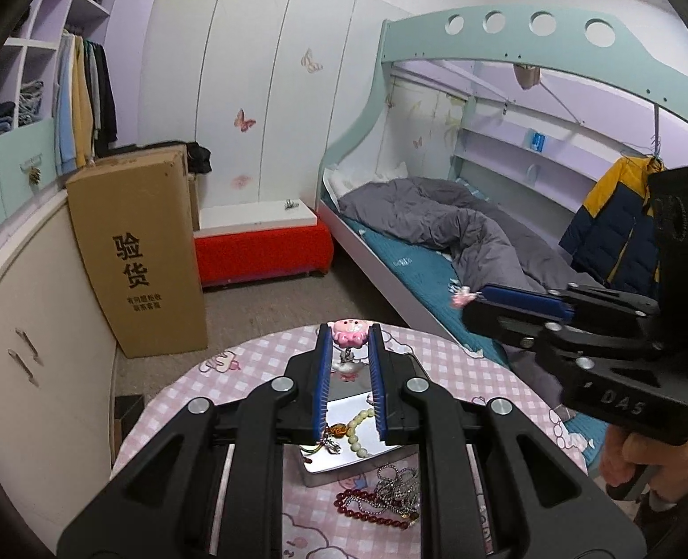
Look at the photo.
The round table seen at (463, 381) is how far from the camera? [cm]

32.9 cm

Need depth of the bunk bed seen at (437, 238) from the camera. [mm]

1201 mm

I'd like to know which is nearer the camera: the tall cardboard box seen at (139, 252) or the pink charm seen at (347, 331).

The pink charm

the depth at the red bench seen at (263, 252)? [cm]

136.7 cm

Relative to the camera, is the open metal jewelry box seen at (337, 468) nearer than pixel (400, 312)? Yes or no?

Yes

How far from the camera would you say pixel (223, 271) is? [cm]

131.9 cm

